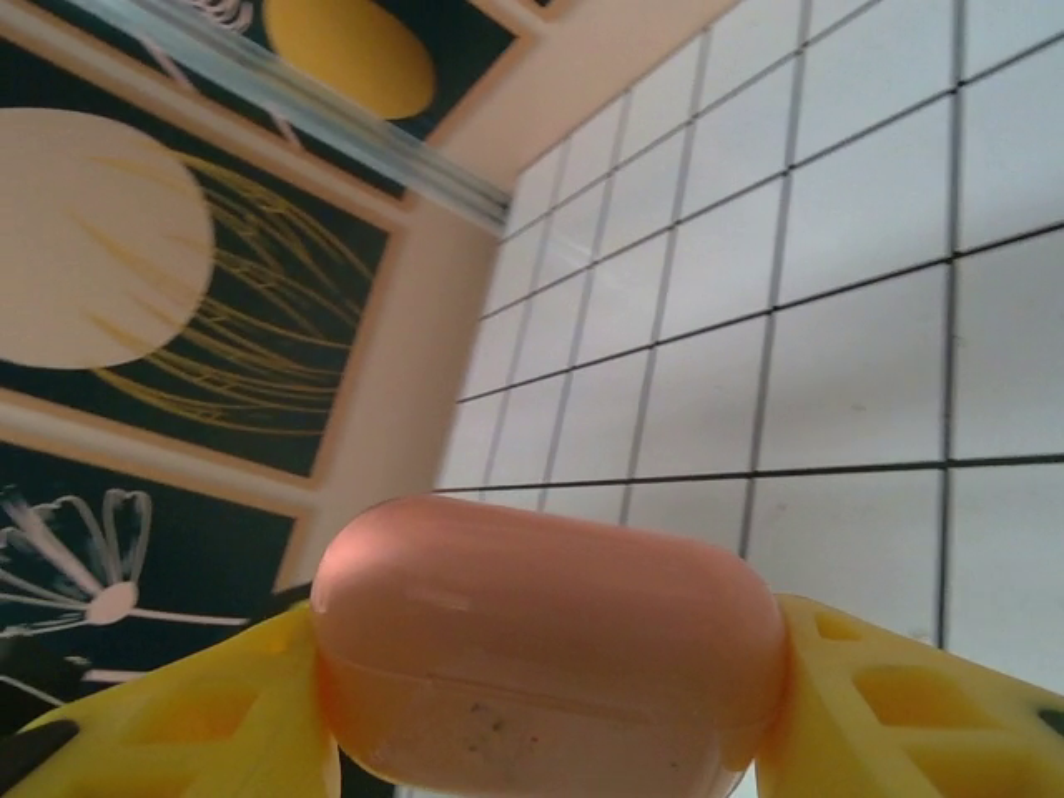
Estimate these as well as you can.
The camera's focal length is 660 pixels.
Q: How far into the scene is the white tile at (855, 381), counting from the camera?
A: ~323mm.
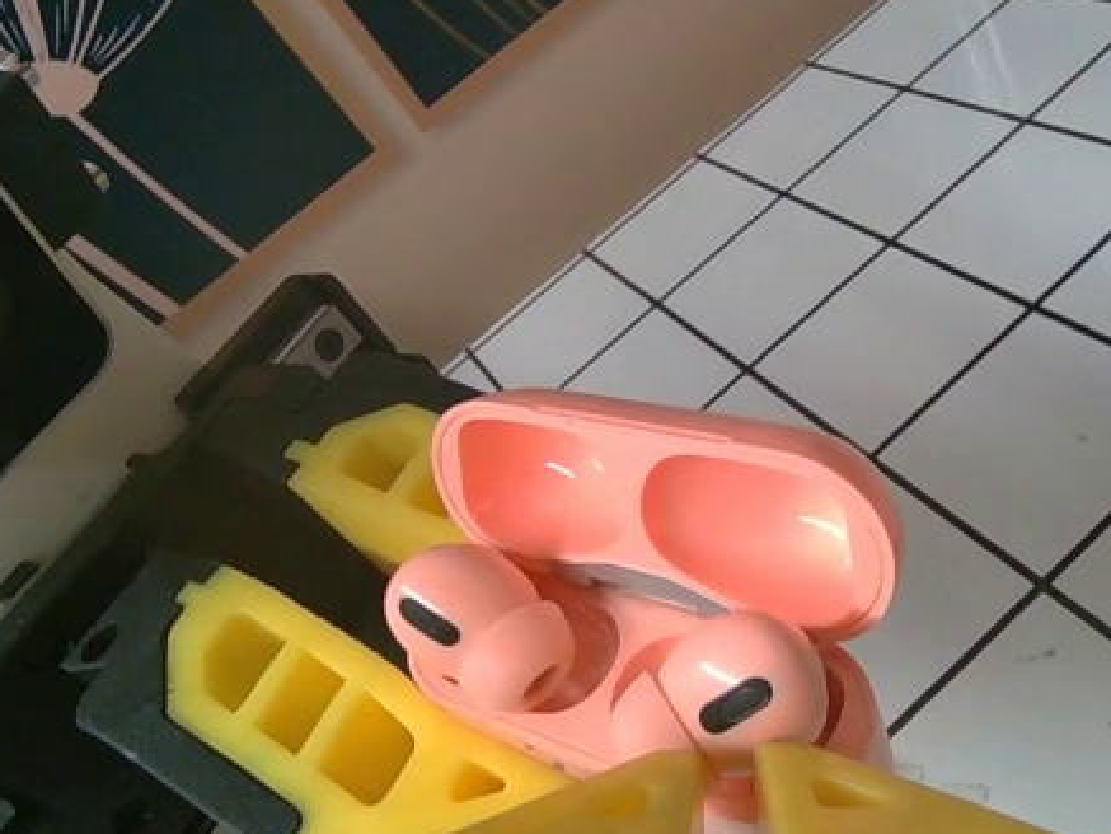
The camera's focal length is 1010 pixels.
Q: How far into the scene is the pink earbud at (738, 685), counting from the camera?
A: ~93mm.
